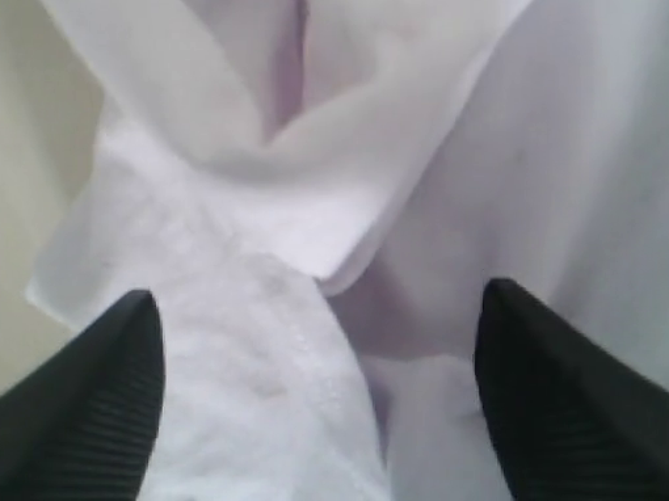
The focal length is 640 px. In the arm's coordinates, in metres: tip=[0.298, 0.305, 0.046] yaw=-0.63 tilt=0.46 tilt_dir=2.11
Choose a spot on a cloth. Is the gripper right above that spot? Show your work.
Cloth: at (390, 97)
Where the gripper would land: (378, 265)
Offset right in the image ≈ 0.005 m
Offset up in the image ≈ 0.042 m
Image right, in the arm's axes = (cos(yaw), sin(yaw)) = (cos(-0.63), sin(-0.63)) = (0.808, -0.589)
Image up, in the arm's axes = (-sin(yaw), cos(yaw)) = (0.589, 0.808)
Move = offset right × image right + offset up × image up = 0.005 × (0.808, -0.589) + 0.042 × (0.589, 0.808) = (0.029, 0.031) m
New position = tip + move = (0.298, 0.305) + (0.029, 0.031) = (0.327, 0.336) m
Distance to move = √(0.029² + 0.031²) = 0.042 m
Lined up (within 0.02 m)? 0.042 ≥ 0.02, so no
